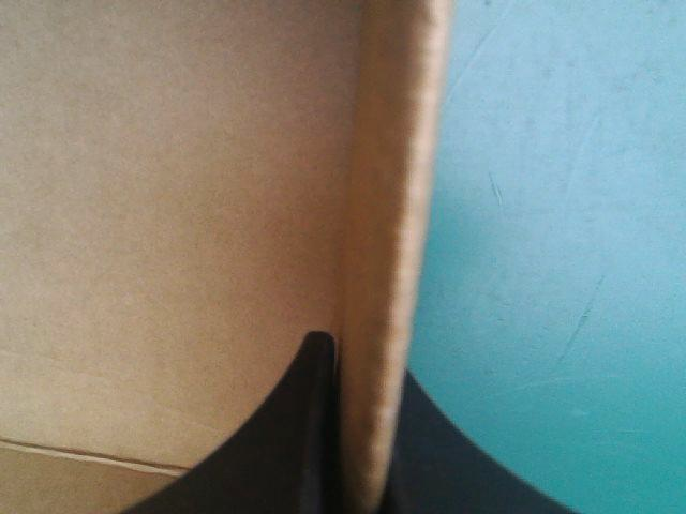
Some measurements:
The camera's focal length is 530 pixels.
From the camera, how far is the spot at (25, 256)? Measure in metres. It's roughly 0.170 metres from the lens.
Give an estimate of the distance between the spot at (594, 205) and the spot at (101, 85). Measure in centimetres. Around 15.2 centimetres.
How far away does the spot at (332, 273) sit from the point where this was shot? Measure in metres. Depth: 0.166 metres.
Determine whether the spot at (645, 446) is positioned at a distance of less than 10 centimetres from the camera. Nope
